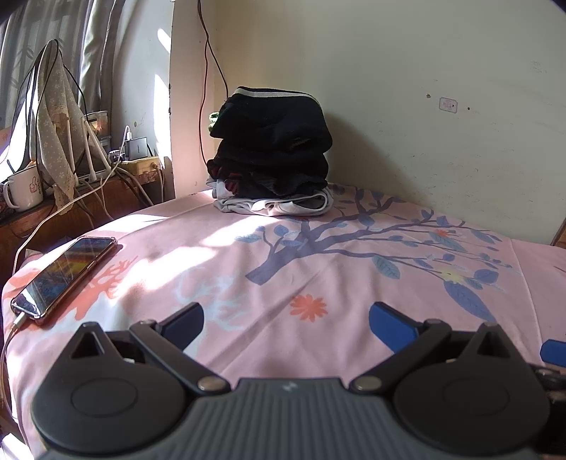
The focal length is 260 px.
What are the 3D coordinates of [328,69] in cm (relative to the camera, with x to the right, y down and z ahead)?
(7.6, -35.3, 44.5)

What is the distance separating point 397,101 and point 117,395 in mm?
530

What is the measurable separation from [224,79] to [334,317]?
0.61 m

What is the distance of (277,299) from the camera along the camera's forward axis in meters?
0.22

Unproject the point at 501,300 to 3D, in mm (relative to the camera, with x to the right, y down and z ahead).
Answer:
(223, 60, 206)

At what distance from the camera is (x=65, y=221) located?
390 millimetres

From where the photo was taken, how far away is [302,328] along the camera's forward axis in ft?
0.62

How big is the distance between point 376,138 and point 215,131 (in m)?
0.30

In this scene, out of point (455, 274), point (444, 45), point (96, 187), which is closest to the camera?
point (455, 274)

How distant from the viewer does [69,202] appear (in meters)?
0.37

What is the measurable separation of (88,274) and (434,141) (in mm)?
567

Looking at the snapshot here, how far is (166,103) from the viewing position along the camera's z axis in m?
0.46

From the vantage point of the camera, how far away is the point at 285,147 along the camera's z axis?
37.2cm

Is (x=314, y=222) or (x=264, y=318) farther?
(x=314, y=222)

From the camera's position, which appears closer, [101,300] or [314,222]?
[101,300]

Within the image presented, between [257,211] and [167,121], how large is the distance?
33.3 cm

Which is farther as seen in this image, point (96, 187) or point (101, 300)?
point (96, 187)

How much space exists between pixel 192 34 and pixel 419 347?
2.234ft

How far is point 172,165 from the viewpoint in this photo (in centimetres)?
58.6

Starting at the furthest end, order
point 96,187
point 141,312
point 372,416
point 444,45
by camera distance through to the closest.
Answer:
point 96,187
point 444,45
point 141,312
point 372,416

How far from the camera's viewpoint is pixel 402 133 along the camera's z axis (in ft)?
1.41

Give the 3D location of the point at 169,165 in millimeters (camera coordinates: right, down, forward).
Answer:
(-299, -193, 580)

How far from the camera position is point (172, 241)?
314 mm
